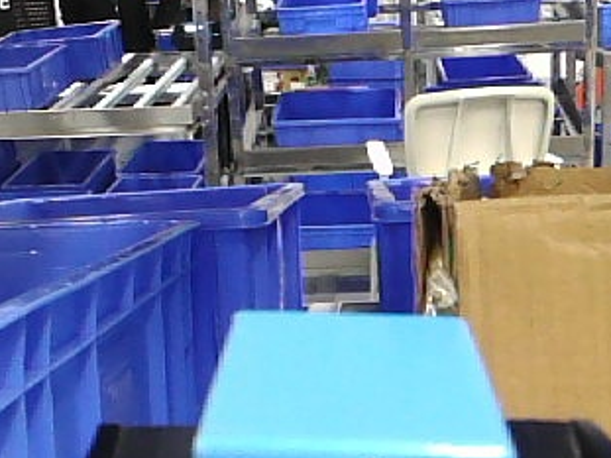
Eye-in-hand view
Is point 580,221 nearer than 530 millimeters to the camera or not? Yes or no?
yes
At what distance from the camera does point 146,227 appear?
That's 67.5 centimeters.
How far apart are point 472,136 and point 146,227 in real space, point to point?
Around 174.5 centimeters, point to point.
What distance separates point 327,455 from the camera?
The camera is 8.8 centimeters from point 327,455.
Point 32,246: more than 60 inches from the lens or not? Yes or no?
no
